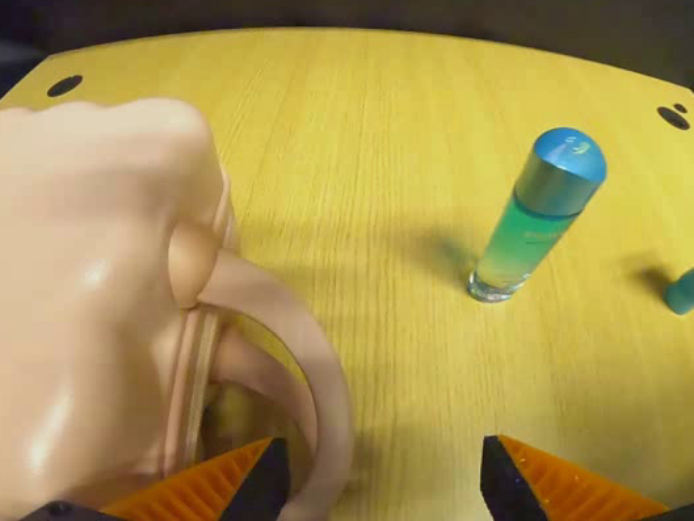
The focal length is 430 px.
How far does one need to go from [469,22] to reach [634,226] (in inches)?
13.75

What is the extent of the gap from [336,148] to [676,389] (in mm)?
344

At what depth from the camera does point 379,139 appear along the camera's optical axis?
35.0 centimetres

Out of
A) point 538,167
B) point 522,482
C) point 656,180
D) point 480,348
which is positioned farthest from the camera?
point 656,180

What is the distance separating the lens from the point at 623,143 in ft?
1.231

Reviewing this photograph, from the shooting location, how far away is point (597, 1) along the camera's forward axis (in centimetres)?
36.1

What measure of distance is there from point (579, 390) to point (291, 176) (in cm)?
26.9

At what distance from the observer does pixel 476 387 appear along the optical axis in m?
0.233

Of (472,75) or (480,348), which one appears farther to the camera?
(472,75)

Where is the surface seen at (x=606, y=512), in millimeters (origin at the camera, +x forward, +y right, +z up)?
(75, 64, -75)

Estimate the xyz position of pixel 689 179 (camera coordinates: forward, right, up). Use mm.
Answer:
(353, 379, 105)

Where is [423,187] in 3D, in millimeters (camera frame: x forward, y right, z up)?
(321, 58, 65)

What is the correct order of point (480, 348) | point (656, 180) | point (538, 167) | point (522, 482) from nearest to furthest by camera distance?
point (522, 482) → point (538, 167) → point (480, 348) → point (656, 180)

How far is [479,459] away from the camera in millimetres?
208

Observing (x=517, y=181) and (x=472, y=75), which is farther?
(x=472, y=75)

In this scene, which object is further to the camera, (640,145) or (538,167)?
(640,145)

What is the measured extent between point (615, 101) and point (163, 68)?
1.827 ft

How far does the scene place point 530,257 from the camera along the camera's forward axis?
0.704 feet

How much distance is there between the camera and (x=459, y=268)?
28.0 cm

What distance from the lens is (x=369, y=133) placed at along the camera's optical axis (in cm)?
35.4

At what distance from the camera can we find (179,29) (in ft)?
1.507

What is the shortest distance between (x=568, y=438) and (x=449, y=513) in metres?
0.089
